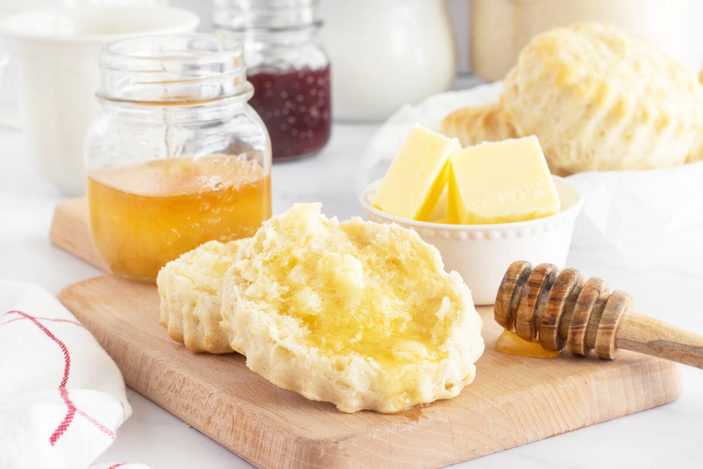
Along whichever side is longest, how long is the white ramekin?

7.4cm.

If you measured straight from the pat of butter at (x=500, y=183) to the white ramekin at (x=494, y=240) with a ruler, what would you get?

2.1cm.

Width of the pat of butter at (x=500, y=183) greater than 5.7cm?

No.

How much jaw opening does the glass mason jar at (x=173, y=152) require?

7.3cm.

